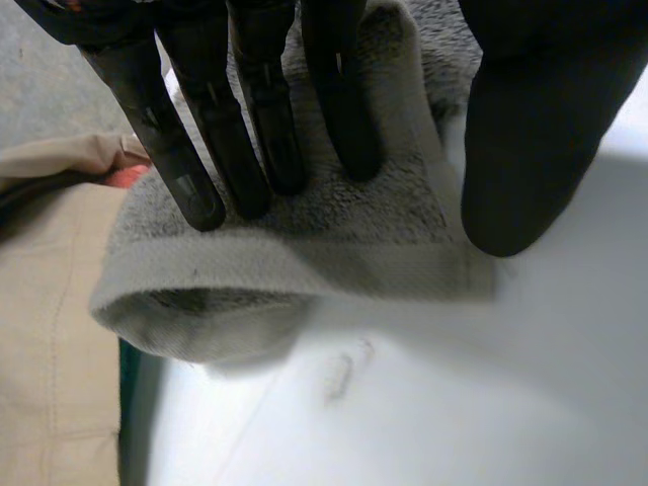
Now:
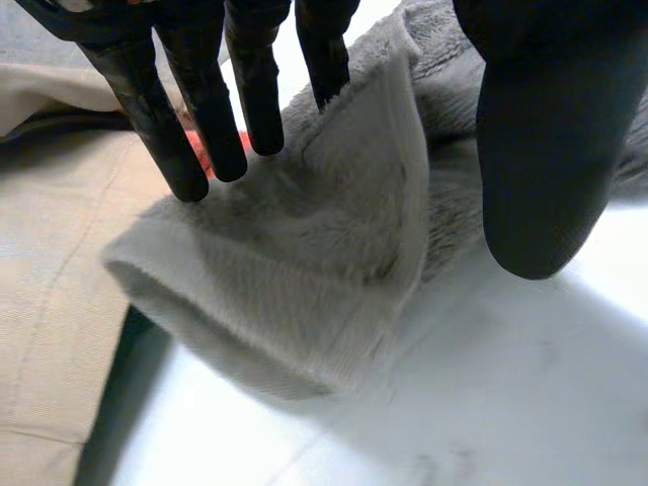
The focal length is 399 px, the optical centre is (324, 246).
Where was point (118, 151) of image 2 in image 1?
[77, 202]
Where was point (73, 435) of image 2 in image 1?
[108, 428]
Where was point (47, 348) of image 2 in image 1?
[66, 372]
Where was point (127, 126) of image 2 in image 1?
[78, 179]
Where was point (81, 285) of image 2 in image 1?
[78, 317]
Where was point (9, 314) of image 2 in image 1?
[30, 355]
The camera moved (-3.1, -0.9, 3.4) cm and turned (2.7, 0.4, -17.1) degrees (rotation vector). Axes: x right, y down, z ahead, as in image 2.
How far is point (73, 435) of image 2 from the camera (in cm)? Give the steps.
Match in image 1: (108, 428)
Lens distortion: small
With the camera's turn undone = (108, 428) rotated by (-2.7, -0.4, 17.1) degrees = (52, 377)
Disparity in y = 377 − 435 = -58 px
Pixels from centre = 377 − 246 = 131 px
Depth = (focal length × move down − pixels from centre × move ahead) ÷ disparity = (399 × (-0.9) − 131 × 3.4) ÷ (-58) = (-359.1 − 445.4) ÷ (-58) = -804.5 ÷ (-58) = 13.9 cm
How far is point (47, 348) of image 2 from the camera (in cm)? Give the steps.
Match in image 1: (66, 372)
Lens distortion: small
With the camera's turn undone = (66, 372) rotated by (-2.7, -0.4, 17.1) degrees = (30, 310)
Disparity in y = 310 − 348 = -38 px
Pixels from centre = 310 − 246 = 64 px
Depth = (focal length × move down − pixels from centre × move ahead) ÷ disparity = (399 × (-0.9) − 64 × 3.4) ÷ (-38) = (-359.1 − 217.6) ÷ (-38) = -576.7 ÷ (-38) = 15.2 cm
